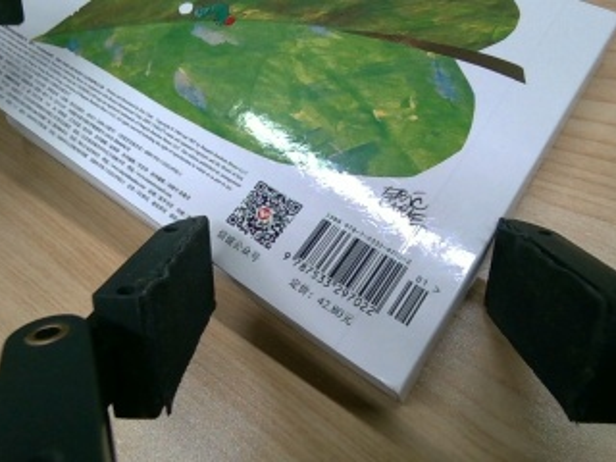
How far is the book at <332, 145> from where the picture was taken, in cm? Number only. 10.2
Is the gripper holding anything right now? No, its black fingers are open, with the corner of the book lying between them but not clearly gripped.
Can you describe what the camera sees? A white book with a painted green leaf lies on a light wood-grain surface. A QR code, a barcode and lines of small print are visible on it. Black gripper fingers show at the left and right edges of the view.
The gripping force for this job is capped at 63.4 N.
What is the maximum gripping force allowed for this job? The gripping force may go no higher than 63.4 N.
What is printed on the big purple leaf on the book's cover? The leaf is green rather than purple, with lighter and bluish patches painted on it.
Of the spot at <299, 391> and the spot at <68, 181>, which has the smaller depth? spot at <299, 391>
